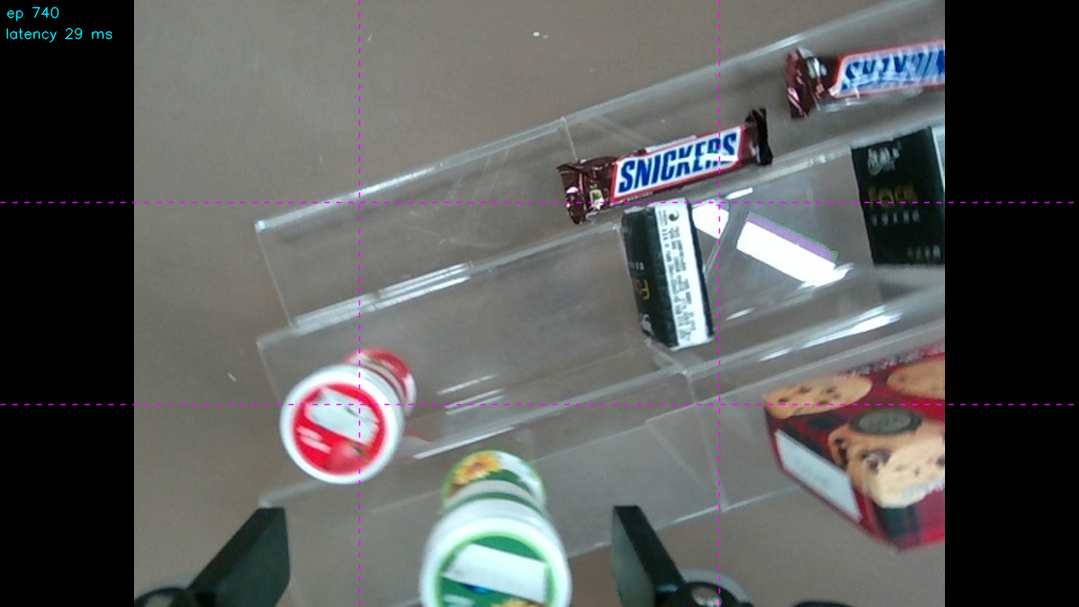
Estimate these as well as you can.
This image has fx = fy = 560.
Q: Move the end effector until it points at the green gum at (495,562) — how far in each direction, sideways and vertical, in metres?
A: right 0.013 and down 0.040
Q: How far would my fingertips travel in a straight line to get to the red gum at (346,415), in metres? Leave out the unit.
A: 0.121
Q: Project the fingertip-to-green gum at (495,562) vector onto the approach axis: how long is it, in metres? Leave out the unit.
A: 0.042
